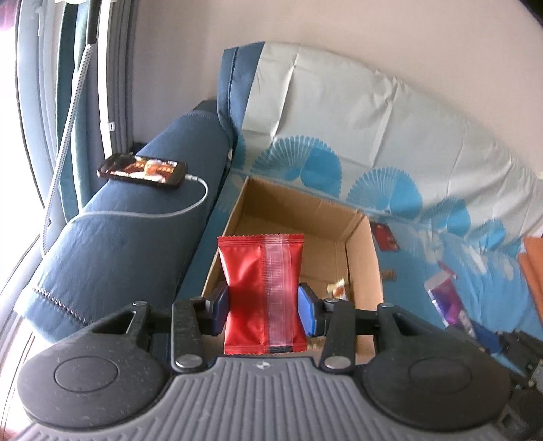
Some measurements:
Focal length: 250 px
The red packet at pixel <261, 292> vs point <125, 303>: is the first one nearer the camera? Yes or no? yes
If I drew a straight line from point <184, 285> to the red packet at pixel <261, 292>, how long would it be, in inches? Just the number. 13.5
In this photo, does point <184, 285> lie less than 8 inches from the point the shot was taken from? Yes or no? no
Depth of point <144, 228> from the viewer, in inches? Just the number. 13.2
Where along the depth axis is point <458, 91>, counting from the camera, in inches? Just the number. 24.6
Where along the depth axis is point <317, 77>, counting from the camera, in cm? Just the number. 60.1
